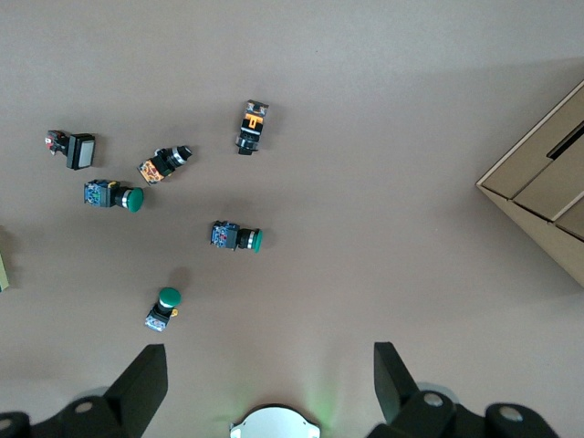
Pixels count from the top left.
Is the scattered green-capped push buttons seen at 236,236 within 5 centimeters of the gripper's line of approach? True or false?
false
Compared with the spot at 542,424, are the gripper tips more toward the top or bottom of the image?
The gripper tips are closer to the top edge than the spot at 542,424.
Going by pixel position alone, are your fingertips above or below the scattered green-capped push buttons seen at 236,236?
In the image, the fingertips are below the scattered green-capped push buttons seen at 236,236.
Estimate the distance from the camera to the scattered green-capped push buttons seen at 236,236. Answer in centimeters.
About 55.7 centimeters from the camera.
